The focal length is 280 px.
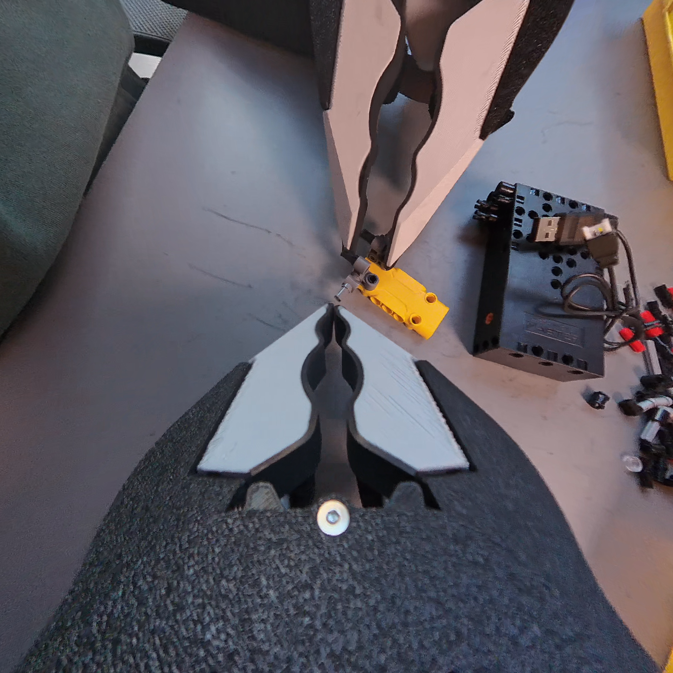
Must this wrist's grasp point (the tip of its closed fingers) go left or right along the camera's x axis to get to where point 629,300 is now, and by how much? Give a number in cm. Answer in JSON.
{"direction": "right", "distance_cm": 18.3}

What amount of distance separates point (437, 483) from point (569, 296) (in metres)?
0.130

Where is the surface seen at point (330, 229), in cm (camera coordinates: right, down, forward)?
(-0.4, -6.6, 17.4)

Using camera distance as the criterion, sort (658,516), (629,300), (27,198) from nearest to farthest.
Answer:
(27,198)
(658,516)
(629,300)

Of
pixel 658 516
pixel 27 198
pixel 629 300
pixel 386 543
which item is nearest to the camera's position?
pixel 386 543

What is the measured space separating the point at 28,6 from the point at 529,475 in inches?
9.92

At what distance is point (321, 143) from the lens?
0.188 metres

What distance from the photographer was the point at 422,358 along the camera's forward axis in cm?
16.0

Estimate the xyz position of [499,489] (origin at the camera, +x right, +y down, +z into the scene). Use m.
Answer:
(0.035, 0.033, 0.060)

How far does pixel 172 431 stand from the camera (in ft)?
0.236

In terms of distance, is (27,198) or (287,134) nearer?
(27,198)

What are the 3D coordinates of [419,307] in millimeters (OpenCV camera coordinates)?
(46, -16, 159)

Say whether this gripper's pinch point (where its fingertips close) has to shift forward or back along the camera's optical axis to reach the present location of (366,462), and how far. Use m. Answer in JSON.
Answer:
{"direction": "back", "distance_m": 0.081}

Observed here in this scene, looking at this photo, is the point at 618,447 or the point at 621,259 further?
the point at 621,259

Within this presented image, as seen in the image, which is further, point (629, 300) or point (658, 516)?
point (629, 300)

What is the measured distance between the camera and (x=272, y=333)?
15.4cm

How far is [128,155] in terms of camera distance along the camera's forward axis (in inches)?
6.70

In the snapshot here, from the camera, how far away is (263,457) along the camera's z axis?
0.217ft

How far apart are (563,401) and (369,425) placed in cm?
15.1

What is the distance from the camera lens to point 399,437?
71 mm

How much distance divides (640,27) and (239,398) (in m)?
0.463

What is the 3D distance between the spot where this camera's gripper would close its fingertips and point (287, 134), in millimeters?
128

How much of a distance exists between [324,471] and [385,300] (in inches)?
3.74

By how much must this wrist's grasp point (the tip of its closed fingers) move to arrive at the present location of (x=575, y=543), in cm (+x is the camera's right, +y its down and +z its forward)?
(4.4, 5.3, -10.1)

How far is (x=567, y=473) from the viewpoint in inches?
6.03

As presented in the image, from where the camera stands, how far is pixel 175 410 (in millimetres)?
139

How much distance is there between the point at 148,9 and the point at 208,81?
0.179 m
